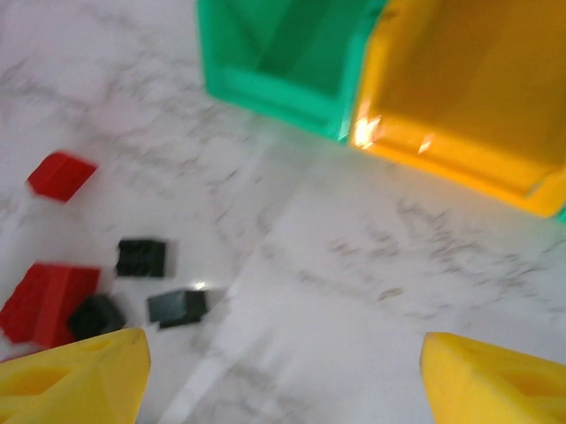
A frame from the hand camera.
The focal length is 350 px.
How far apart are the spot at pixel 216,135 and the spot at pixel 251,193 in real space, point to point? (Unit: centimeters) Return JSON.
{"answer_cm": 6.3}

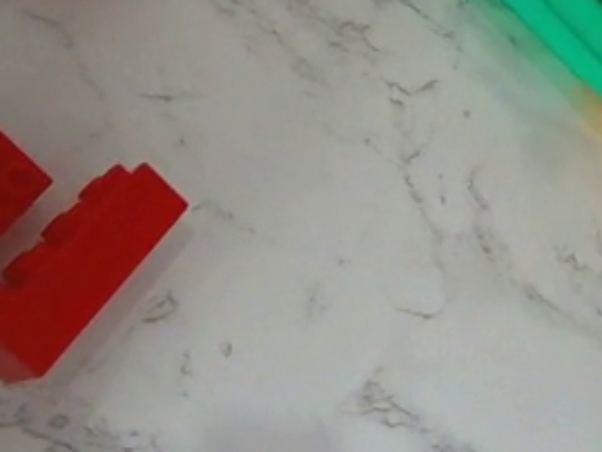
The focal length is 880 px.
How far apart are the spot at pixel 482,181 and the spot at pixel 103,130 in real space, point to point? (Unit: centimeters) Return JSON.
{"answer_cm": 16.8}

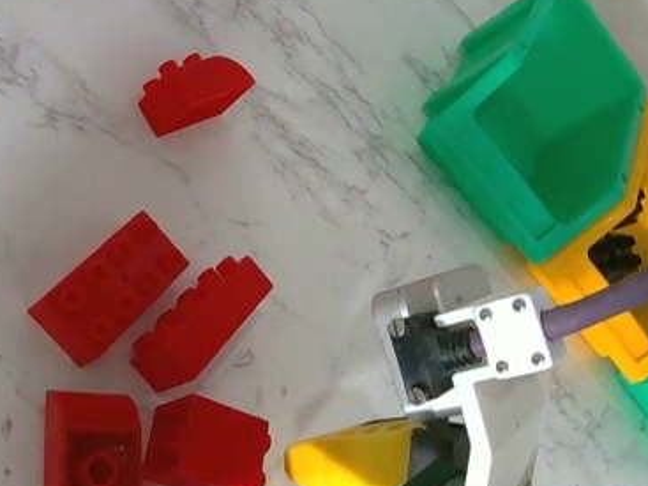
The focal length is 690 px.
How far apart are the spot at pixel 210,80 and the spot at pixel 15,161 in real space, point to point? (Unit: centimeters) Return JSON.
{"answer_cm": 9.9}

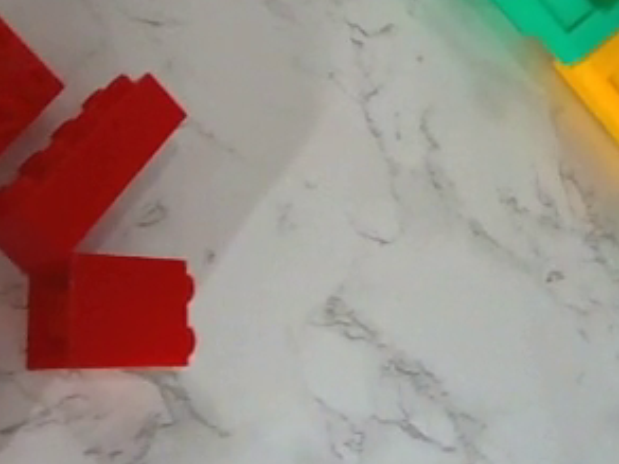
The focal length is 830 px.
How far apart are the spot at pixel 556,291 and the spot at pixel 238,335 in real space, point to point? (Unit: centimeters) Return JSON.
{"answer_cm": 19.2}

